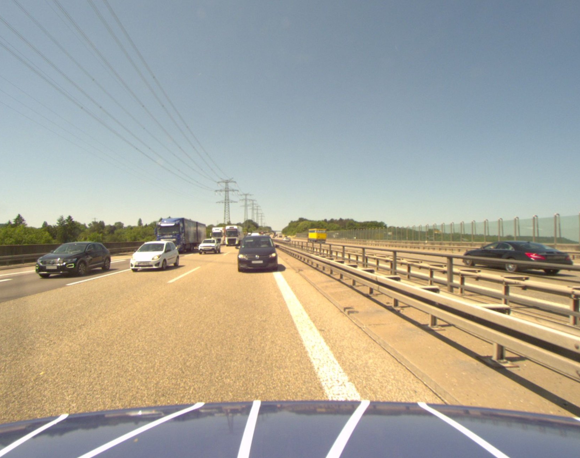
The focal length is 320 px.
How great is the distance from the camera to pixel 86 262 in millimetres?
13849

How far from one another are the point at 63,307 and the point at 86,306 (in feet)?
1.98

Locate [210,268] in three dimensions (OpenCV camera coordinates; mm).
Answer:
(-4411, 2120, 17012)

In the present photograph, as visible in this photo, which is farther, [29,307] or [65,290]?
[65,290]

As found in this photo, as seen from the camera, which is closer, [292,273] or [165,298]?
[165,298]

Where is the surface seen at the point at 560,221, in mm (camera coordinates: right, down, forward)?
(21207, -536, 28047)

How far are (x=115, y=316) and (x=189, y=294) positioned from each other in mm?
2688

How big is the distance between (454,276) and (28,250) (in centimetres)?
2627

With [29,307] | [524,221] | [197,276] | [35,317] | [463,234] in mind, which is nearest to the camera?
[35,317]

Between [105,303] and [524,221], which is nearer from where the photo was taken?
[105,303]

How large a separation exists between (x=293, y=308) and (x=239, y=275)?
264 inches

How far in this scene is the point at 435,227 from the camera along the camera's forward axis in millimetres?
45996

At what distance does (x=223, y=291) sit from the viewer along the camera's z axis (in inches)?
387

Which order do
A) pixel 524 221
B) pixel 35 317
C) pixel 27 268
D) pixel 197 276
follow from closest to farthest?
1. pixel 35 317
2. pixel 197 276
3. pixel 27 268
4. pixel 524 221

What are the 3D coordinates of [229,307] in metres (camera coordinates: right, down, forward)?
(-1.49, 1.86, 7.45)

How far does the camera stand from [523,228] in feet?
105

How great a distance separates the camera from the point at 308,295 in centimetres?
877

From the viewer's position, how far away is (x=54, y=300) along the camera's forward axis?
8.39 metres

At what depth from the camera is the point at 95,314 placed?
688 centimetres

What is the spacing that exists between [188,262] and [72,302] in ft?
42.7

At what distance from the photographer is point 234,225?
6160cm

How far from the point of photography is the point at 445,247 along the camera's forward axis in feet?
136

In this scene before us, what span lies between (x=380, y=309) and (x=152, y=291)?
6.93m
